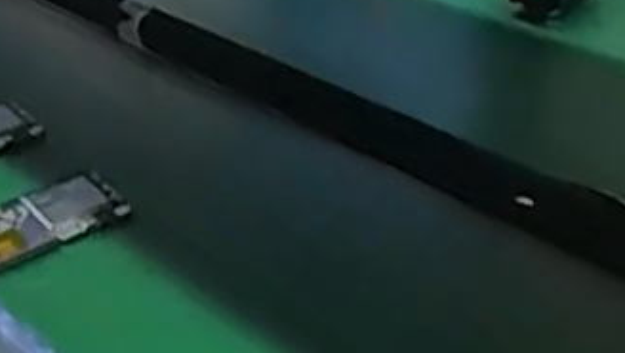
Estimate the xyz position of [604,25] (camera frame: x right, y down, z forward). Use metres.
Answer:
(0.229, -0.118, 0.862)

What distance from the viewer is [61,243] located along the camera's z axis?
0.651 metres

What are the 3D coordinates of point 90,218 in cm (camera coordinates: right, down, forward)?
(-13.3, 2.5, 66.1)

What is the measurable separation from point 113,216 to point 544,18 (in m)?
0.392

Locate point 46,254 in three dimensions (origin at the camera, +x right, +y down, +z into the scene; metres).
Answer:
(-0.156, 0.046, 0.648)

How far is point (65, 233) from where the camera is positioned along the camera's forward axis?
653 mm

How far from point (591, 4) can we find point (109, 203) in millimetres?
424

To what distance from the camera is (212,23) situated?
1642 millimetres

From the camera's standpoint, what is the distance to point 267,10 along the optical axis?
1.601 metres

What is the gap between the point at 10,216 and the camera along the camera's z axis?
67.3 cm

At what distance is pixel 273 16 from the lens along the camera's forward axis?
62.93 inches

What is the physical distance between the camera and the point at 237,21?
1.627 meters

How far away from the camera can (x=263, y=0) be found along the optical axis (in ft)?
5.245

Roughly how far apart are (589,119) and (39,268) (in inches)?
18.13

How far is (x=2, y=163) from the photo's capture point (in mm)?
772
